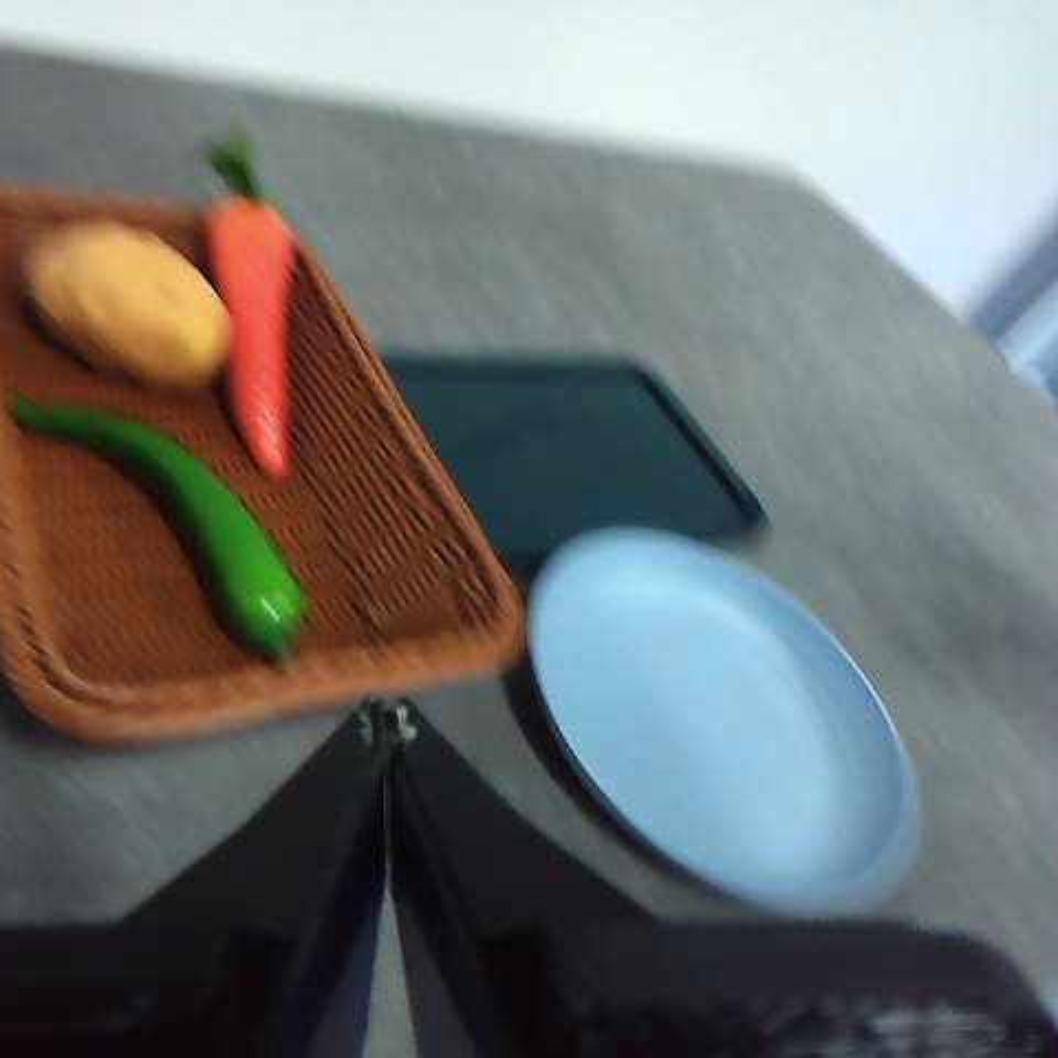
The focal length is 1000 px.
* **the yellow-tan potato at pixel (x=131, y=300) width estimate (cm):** 9.5
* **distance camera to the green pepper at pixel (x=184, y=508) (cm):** 40.8
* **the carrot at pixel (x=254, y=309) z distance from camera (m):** 0.474
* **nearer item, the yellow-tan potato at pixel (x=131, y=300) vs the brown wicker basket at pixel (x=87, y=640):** brown wicker basket
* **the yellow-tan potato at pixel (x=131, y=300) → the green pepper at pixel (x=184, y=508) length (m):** 0.100
